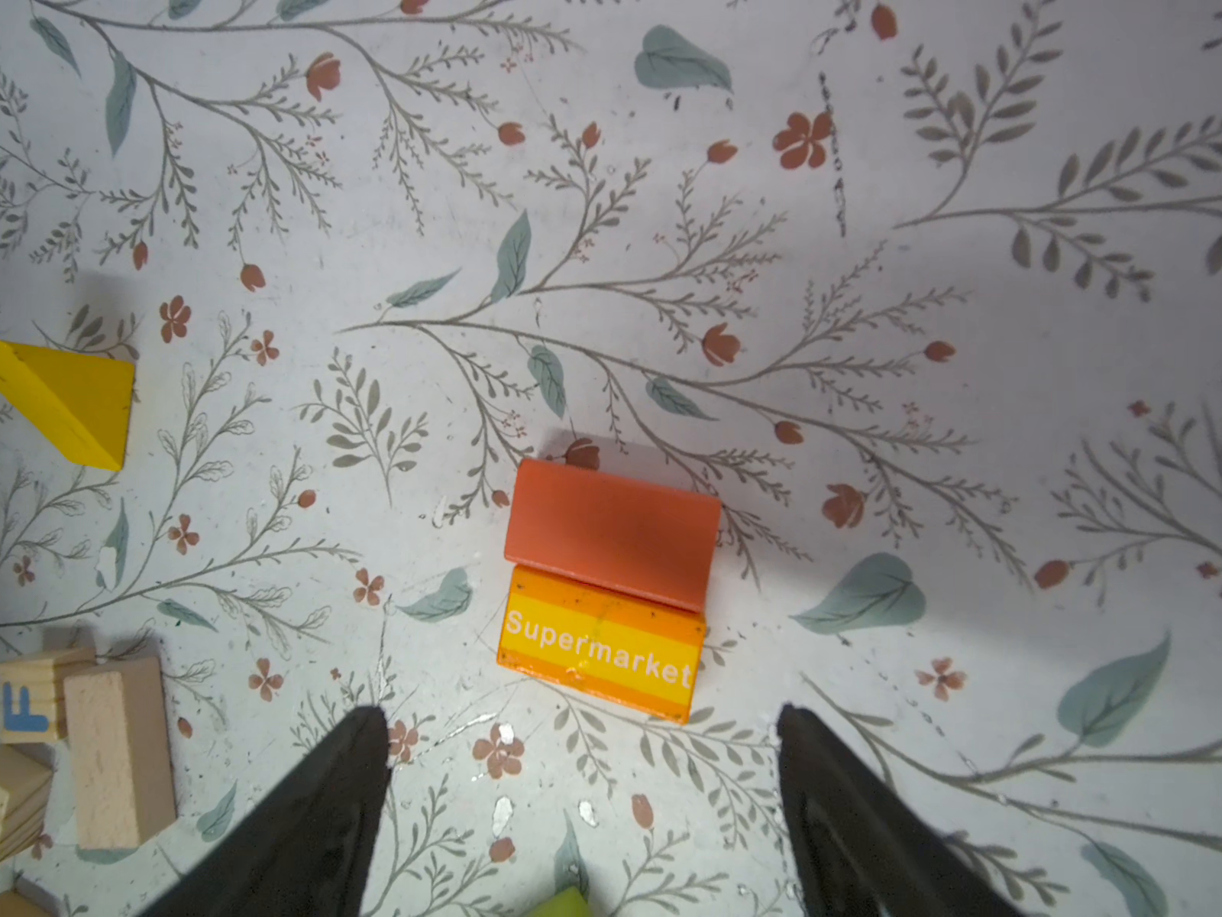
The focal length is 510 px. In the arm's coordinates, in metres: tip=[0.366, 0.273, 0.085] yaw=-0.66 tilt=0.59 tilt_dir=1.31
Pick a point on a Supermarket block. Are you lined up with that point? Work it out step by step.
Supermarket block: pixel (611, 644)
Going straight down, the gripper lands at: (625, 652)
Offset right in the image ≈ -0.004 m
Offset up in the image ≈ 0.002 m
Image right, in the arm's axes = (cos(yaw), sin(yaw)) = (cos(-0.66), sin(-0.66)) = (0.790, -0.613)
Image up, in the arm's axes = (-sin(yaw), cos(yaw)) = (0.613, 0.790)
Move = offset right × image right + offset up × image up = -0.004 × (0.790, -0.613) + 0.002 × (0.613, 0.790) = (-0.002, 0.004) m
Goal = tip + move = (0.366, 0.273) + (-0.002, 0.004) = (0.364, 0.277) m
Distance to move = √((-0.002)² + 0.004²) = 0.004 m
Lined up (within 0.02 m)? 0.004 < 0.02, so yes
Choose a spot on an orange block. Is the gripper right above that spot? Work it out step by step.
Orange block: pixel (615, 533)
Going straight down, the gripper lands at: (625, 652)
Offset right in the image ≈ -0.002 m
Offset up in the image ≈ 0.032 m
Image right, in the arm's axes = (cos(yaw), sin(yaw)) = (cos(-0.66), sin(-0.66)) = (0.790, -0.613)
Image up, in the arm's axes = (-sin(yaw), cos(yaw)) = (0.613, 0.790)
Move = offset right × image right + offset up × image up = -0.002 × (0.790, -0.613) + 0.032 × (0.613, 0.790) = (0.018, 0.027) m
Goal = tip + move = (0.366, 0.273) + (0.018, 0.027) = (0.384, 0.300) m
Distance to move = √(0.018² + 0.027²) = 0.032 m
Lined up (within 0.02 m)? 0.032 ≥ 0.02, so no
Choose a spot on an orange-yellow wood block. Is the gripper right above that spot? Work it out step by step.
Orange-yellow wood block: pixel (30, 676)
Going straight down, the gripper lands at: (625, 652)
Offset right in the image ≈ -0.232 m
Offset up in the image ≈ -0.024 m
Image right, in the arm's axes = (cos(yaw), sin(yaw)) = (cos(-0.66), sin(-0.66)) = (0.790, -0.613)
Image up, in the arm's axes = (-sin(yaw), cos(yaw)) = (0.613, 0.790)
Move = offset right × image right + offset up × image up = -0.232 × (0.790, -0.613) + (-0.024) × (0.613, 0.790) = (-0.198, 0.123) m
Goal = tip + move = (0.366, 0.273) + (-0.198, 0.123) = (0.168, 0.396) m
Distance to move = √((-0.198)² + 0.123²) = 0.233 m
Lined up (within 0.02 m)? 0.233 ≥ 0.02, so no
